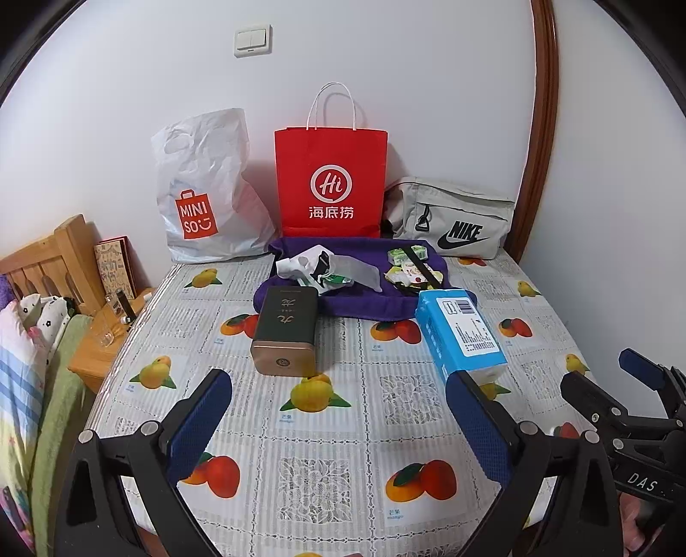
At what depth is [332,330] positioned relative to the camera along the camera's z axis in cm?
41.6

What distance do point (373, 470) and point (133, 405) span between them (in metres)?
0.338

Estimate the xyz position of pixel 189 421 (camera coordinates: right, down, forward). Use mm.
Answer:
(-49, 41, 70)

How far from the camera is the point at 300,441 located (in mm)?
274

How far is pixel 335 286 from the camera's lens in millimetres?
456

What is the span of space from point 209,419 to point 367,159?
52.6cm

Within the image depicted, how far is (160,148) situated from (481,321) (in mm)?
652

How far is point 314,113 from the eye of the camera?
512 mm

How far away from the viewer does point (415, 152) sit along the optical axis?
0.585 metres

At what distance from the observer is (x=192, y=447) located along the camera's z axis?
68 mm

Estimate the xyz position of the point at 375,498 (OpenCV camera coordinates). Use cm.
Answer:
(4.0, 21.7, 22.2)

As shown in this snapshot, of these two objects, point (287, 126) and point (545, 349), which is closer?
point (545, 349)

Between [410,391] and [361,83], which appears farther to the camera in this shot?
[361,83]

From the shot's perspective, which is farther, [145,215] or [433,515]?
[145,215]

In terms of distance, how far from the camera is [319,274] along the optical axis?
44.4 cm

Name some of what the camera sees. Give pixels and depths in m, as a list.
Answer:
- crumpled white plastic wrapper [320, 268]: 0.460 m
- white MINISO bag [206, 188]: 0.416 m
- dark green tin [286, 332]: 0.325 m
- table [326, 471]: 0.247 m
- purple cloth [356, 300]: 0.417 m
- red paper bag [331, 182]: 0.509 m

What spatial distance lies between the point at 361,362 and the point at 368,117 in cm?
55.2

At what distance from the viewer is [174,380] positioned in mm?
317
